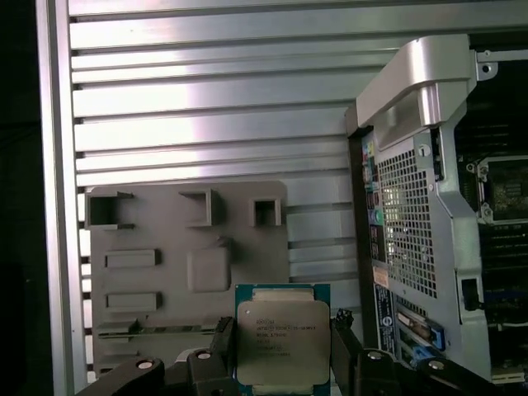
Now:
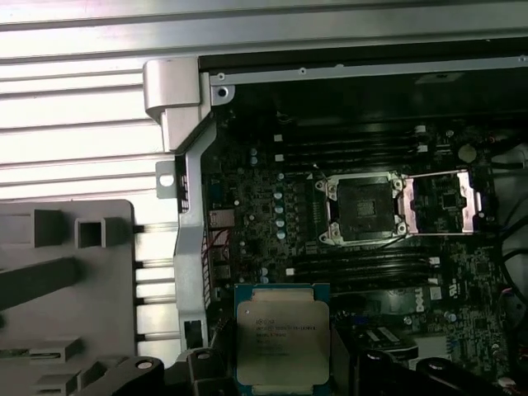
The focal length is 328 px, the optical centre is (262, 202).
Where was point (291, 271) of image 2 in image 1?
hidden
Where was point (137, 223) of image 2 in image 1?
[289, 204]
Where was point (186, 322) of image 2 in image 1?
[463, 281]
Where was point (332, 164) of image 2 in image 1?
[482, 147]
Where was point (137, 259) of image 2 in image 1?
[289, 239]
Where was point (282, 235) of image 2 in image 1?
hidden
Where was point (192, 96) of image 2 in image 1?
[463, 71]
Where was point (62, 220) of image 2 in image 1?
[220, 201]
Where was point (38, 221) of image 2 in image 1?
[212, 200]
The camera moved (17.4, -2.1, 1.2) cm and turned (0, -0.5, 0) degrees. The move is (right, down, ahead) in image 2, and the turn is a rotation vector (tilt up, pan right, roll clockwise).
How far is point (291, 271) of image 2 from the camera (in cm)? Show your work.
Same point in image 1: hidden, so can't triangulate
Estimated depth ≈ 32.5 cm
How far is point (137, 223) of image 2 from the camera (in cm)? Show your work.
Same point in image 1: (289, 204)
Lens distortion: small
Without the rotation = (289, 204) rotated by (0, 0.5, 0) degrees = (292, 204)
Shift in x = 292 − 137 = 155 px
Pixels from centre = 292 − 262 = 30 px
Depth = (focal length × move right − pixels from centre × move ahead) ÷ shift = (328 × 17.4 − 30 × 1.2) ÷ 155 = (5707.2 − 36) ÷ 155 = 5671.2 ÷ 155 = 36.6 cm
